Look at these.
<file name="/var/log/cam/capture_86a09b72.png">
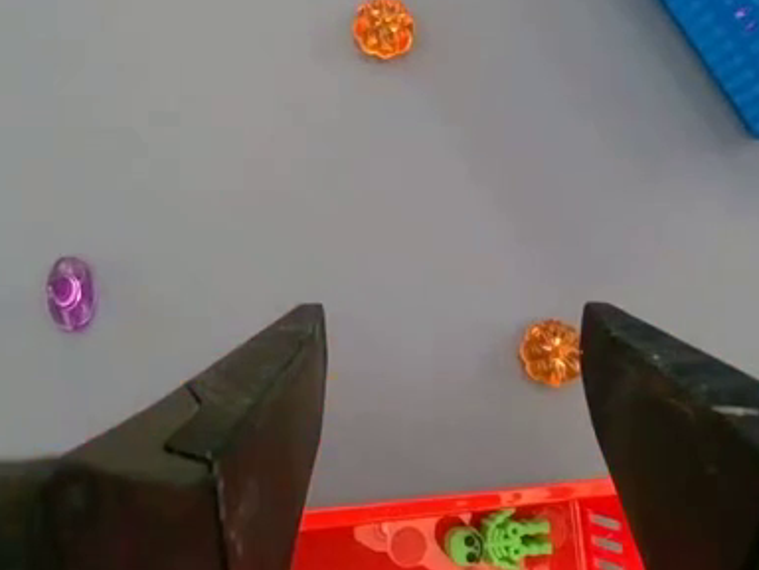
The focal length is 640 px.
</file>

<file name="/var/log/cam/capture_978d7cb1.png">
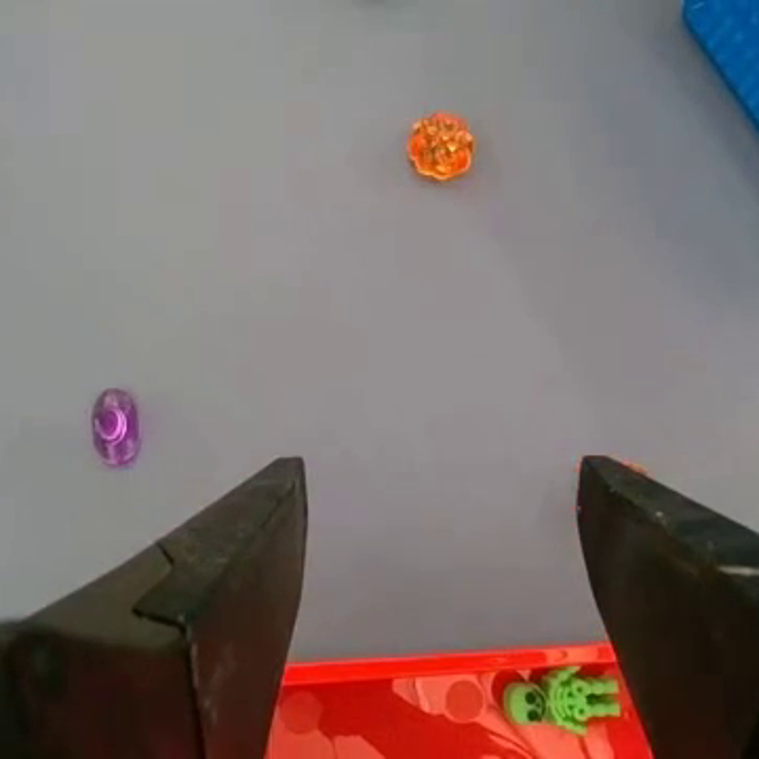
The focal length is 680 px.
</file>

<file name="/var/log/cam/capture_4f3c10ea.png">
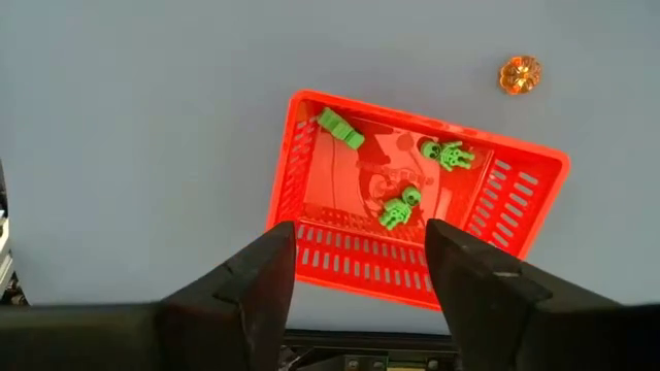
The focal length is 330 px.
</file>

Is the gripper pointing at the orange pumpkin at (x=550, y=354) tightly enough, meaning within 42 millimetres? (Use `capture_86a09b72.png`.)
no
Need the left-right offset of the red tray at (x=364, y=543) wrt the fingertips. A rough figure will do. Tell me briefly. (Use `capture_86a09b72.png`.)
It's 22 millimetres left.
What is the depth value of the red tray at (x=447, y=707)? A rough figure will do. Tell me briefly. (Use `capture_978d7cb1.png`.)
About 209 millimetres from the camera.
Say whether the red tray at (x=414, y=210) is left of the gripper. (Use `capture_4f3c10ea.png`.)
no
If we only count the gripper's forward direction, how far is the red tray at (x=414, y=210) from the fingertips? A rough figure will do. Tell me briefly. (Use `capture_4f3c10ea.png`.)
About 124 millimetres along the axis.
